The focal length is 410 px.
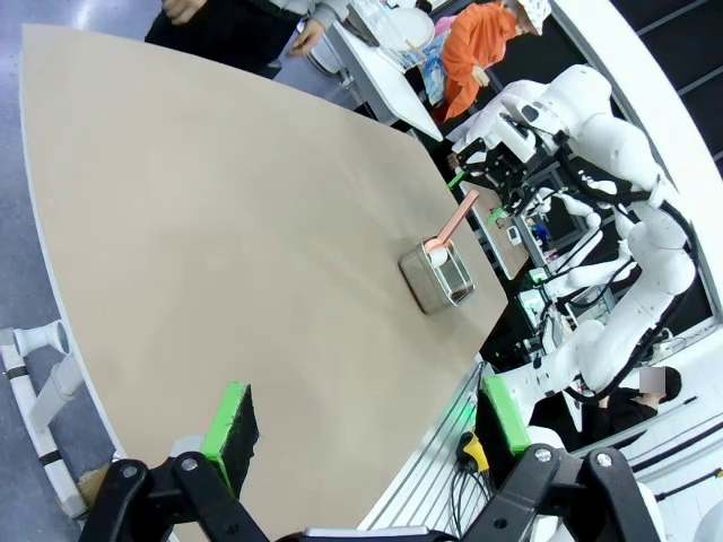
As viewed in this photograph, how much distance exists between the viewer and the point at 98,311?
0.248 meters

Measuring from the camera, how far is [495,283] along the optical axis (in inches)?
47.00

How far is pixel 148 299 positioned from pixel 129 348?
0.149ft

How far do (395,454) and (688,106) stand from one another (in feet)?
15.527

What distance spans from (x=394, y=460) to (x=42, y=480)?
880mm

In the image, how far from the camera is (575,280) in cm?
200.2

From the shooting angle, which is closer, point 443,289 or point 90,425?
point 443,289

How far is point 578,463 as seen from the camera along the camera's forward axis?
10.0cm

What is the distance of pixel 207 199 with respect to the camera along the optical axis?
38.9 centimetres

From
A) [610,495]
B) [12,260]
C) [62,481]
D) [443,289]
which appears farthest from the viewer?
[12,260]

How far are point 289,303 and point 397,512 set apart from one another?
429mm

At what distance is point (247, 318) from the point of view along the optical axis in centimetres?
36.3

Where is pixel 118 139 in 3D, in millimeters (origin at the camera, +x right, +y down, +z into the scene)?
(-226, -129, 321)

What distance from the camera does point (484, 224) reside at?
6.998ft

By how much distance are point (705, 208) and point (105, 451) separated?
16.523ft

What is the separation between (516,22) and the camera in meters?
1.721

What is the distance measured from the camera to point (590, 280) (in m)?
1.982

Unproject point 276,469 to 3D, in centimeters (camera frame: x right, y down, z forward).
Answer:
(-6.9, 15.7, 30.8)

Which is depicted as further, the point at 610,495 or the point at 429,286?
the point at 429,286

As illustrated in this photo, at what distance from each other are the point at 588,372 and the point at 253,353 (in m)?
0.905

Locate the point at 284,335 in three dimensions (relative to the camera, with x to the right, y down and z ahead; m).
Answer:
(-0.074, 0.057, 0.391)

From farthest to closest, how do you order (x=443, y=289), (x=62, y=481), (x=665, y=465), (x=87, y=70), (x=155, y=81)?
(x=665, y=465), (x=62, y=481), (x=443, y=289), (x=155, y=81), (x=87, y=70)

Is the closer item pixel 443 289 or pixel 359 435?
pixel 359 435
